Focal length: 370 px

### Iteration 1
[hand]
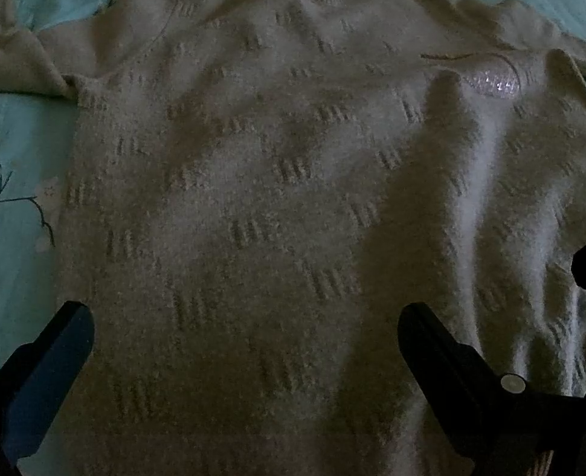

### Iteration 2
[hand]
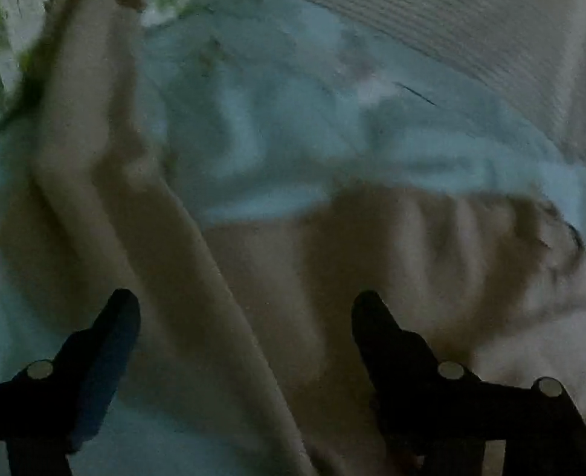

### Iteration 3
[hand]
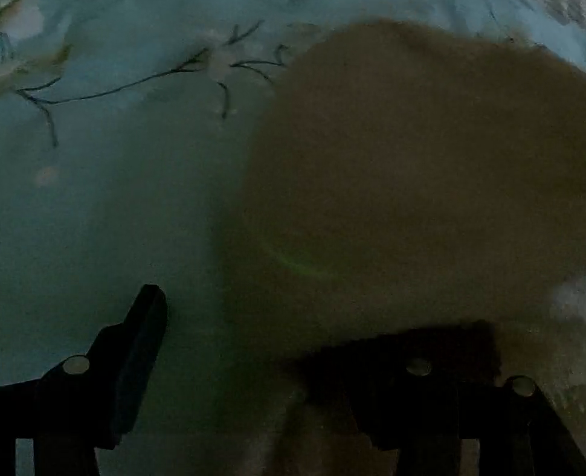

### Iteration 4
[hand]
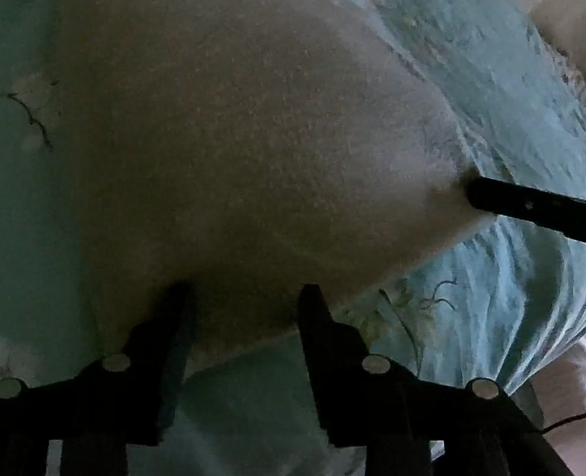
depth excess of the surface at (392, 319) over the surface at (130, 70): 64 millimeters
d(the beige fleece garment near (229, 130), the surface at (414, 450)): 114 millimeters
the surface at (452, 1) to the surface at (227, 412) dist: 730 millimeters
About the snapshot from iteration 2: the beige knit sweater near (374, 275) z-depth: 212 millimeters
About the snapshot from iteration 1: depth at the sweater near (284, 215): 196 millimeters
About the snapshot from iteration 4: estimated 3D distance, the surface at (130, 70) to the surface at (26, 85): 88 millimeters
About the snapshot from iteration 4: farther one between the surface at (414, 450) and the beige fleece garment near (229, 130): The beige fleece garment near (229, 130)
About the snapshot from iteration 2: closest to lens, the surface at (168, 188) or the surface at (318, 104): The surface at (168, 188)
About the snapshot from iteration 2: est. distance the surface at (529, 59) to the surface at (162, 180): 459 millimeters
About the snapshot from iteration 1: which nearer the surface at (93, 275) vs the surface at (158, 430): The surface at (158, 430)
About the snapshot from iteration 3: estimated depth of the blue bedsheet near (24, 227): 118 millimeters
